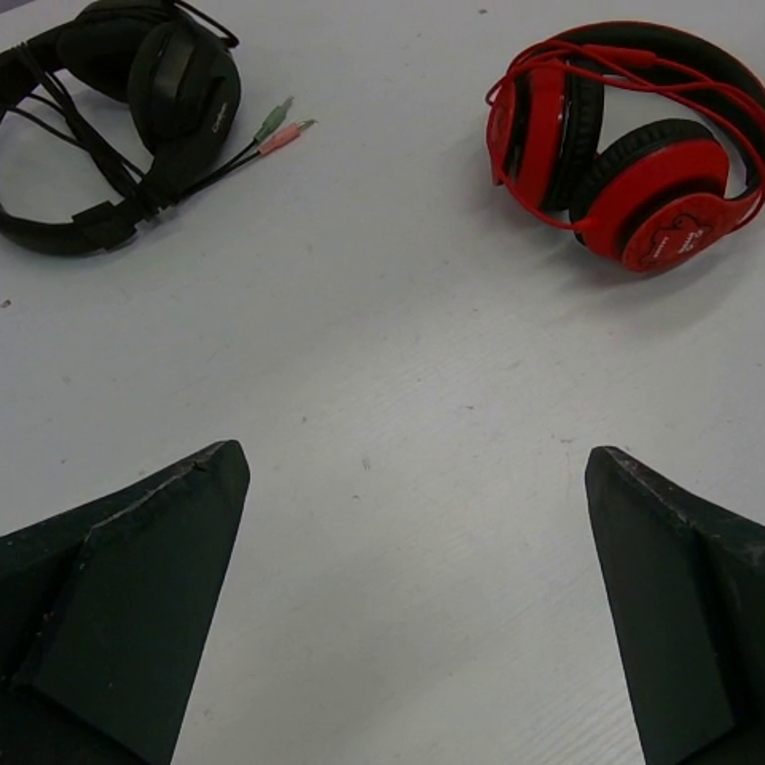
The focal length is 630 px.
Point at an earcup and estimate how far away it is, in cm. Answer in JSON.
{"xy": [655, 136], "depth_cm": 32.3}
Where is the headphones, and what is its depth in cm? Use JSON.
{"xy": [647, 206], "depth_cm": 32.9}
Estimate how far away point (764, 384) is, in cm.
35.8
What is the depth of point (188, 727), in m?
0.298
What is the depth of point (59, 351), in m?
0.381
